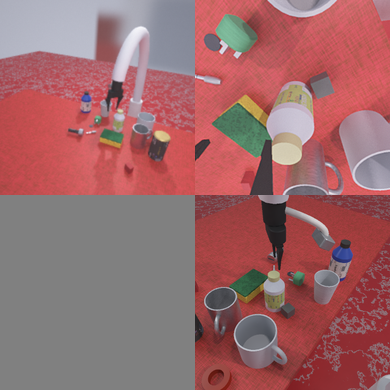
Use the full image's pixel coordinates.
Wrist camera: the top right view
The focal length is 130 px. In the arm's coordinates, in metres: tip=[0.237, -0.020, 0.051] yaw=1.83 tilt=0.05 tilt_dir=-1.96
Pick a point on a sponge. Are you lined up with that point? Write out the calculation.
Sponge: pixel (245, 125)
Spot straight below the gripper: (272, 86)
Offset right in the image: about -0.042 m
Offset up in the image: about -0.057 m
Image right, in the arm's axes = (cos(yaw), sin(yaw)) = (cos(1.83), sin(1.83)) = (-0.256, 0.967)
Image up, in the arm's axes = (-sin(yaw), cos(yaw)) = (-0.967, -0.256)
Move = offset right * image right + offset up * image up = -0.042 * (-0.256, 0.967) + (-0.057) * (-0.967, -0.256) = (0.066, -0.026) m
Goal = tip + move = (0.237, -0.020) + (0.066, -0.026) = (0.303, -0.046) m
Distance to move = sqrt(0.066^2 + (-0.026)^2) = 0.071 m
Lined up (within 0.02 m)? 0.071 >= 0.02, so no
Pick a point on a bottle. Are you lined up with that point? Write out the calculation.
Bottle: pixel (291, 122)
Spot straight below the gripper: (272, 86)
Offset right in the image: about 0.043 m
Offset up in the image: about 0.001 m
Image right, in the arm's axes = (cos(yaw), sin(yaw)) = (cos(1.83), sin(1.83)) = (-0.256, 0.967)
Image up, in the arm's axes = (-sin(yaw), cos(yaw)) = (-0.967, -0.256)
Move = offset right * image right + offset up * image up = 0.043 * (-0.256, 0.967) + 0.001 * (-0.967, -0.256) = (-0.012, 0.041) m
Goal = tip + move = (0.237, -0.020) + (-0.012, 0.041) = (0.225, 0.021) m
Distance to move = sqrt((-0.012)^2 + 0.041^2) = 0.043 m
Lined up (within 0.02 m)? 0.043 >= 0.02, so no
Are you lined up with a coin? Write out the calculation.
Coin: pixel (212, 42)
Spot straight below the gripper: (272, 86)
Offset right in the image: about -0.081 m
Offset up in the image: about 0.066 m
Image right, in the arm's axes = (cos(yaw), sin(yaw)) = (cos(1.83), sin(1.83)) = (-0.256, 0.967)
Image up, in the arm's axes = (-sin(yaw), cos(yaw)) = (-0.967, -0.256)
Move = offset right * image right + offset up * image up = -0.081 * (-0.256, 0.967) + 0.066 * (-0.967, -0.256) = (-0.043, -0.095) m
Goal = tip + move = (0.237, -0.020) + (-0.043, -0.095) = (0.194, -0.115) m
Distance to move = sqrt((-0.043)^2 + (-0.095)^2) = 0.104 m
Lined up (within 0.02 m)? 0.104 >= 0.02, so no
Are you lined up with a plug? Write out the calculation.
Plug: pixel (235, 34)
Spot straight below the gripper: (272, 86)
Offset right in the image: about -0.026 m
Offset up in the image: about 0.078 m
Image right, in the arm's axes = (cos(yaw), sin(yaw)) = (cos(1.83), sin(1.83)) = (-0.256, 0.967)
Image up, in the arm's axes = (-sin(yaw), cos(yaw)) = (-0.967, -0.256)
Move = offset right * image right + offset up * image up = -0.026 * (-0.256, 0.967) + 0.078 * (-0.967, -0.256) = (-0.069, -0.045) m
Goal = tip + move = (0.237, -0.020) + (-0.069, -0.045) = (0.168, -0.065) m
Distance to move = sqrt((-0.069)^2 + (-0.045)^2) = 0.082 m
Lined up (within 0.02 m)? 0.082 >= 0.02, so no
